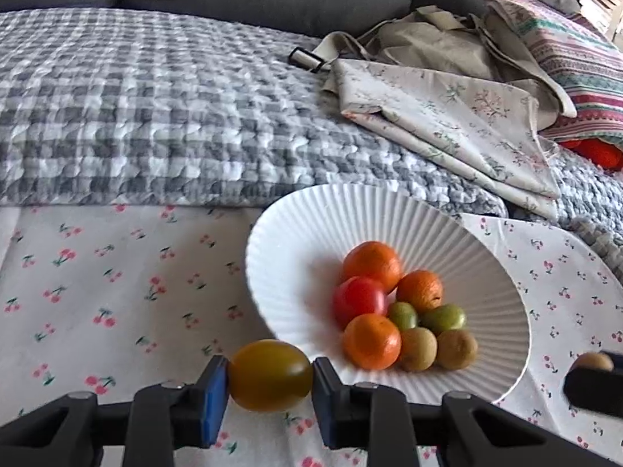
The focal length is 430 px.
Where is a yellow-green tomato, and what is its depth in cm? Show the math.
Location: (271, 373)
Endpoints: (270, 339), (270, 411)
Size in the image = 411 - 339 = 72 px
Real size ≈ 2.5 cm
Depth = focal length * real size / size in the image = 430 * 2.5 / 72 = 14.9 cm
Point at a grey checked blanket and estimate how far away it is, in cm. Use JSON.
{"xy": [75, 105], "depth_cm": 32.9}
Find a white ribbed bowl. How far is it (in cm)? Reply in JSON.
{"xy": [300, 242], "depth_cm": 31.5}
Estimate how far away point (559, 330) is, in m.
0.332
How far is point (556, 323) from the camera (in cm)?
33.7
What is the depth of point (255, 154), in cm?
36.5
